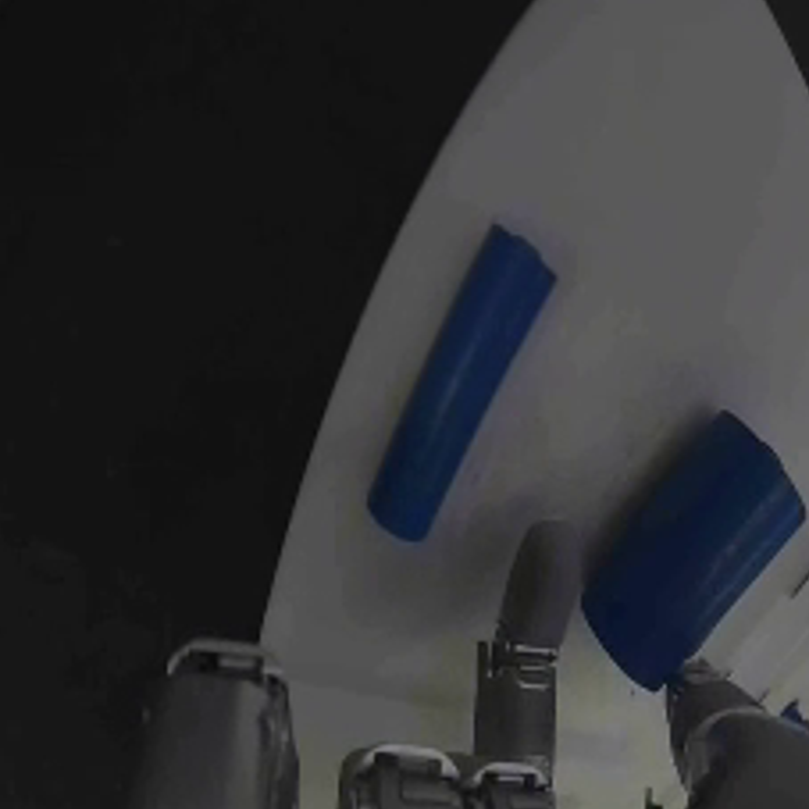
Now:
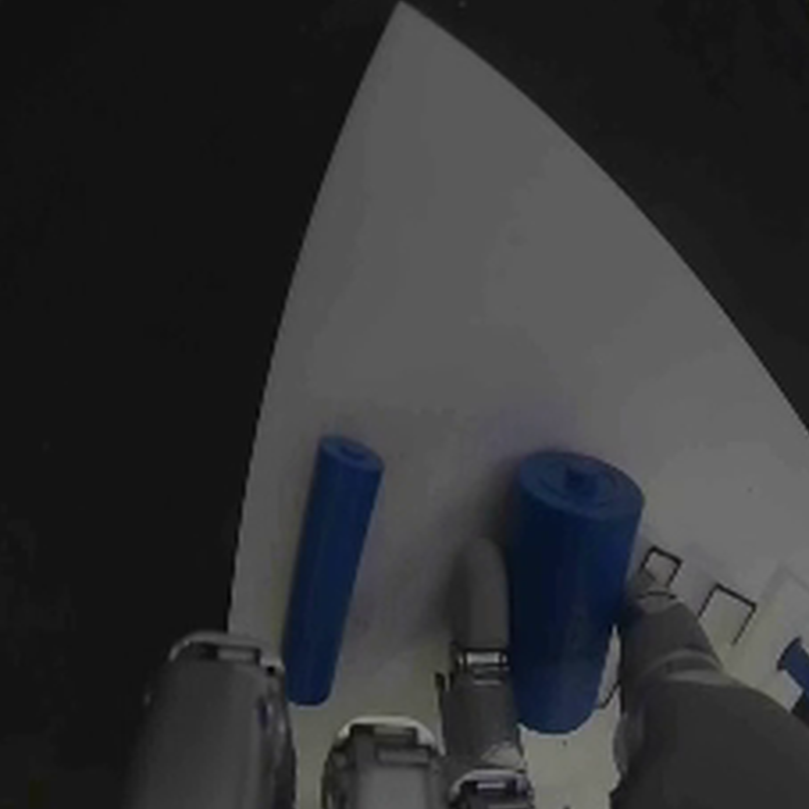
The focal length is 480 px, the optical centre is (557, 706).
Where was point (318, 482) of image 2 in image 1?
[488, 259]
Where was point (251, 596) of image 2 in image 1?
[360, 385]
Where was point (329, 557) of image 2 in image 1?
[481, 347]
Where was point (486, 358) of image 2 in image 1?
[669, 221]
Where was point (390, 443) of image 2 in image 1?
[556, 267]
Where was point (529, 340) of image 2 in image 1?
[711, 223]
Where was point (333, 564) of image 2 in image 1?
[483, 357]
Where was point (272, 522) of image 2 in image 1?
[409, 303]
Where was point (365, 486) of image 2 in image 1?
[540, 282]
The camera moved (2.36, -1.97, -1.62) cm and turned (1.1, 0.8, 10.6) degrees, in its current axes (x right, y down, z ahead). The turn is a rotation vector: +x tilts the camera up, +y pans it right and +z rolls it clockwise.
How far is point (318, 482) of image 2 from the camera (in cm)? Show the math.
Match in image 1: (488, 259)
Lens distortion: too large to triangulate
Depth ~ 8.3 cm
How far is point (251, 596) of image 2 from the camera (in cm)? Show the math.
Match in image 1: (360, 385)
Lens distortion: too large to triangulate
Depth ~ 9.7 cm
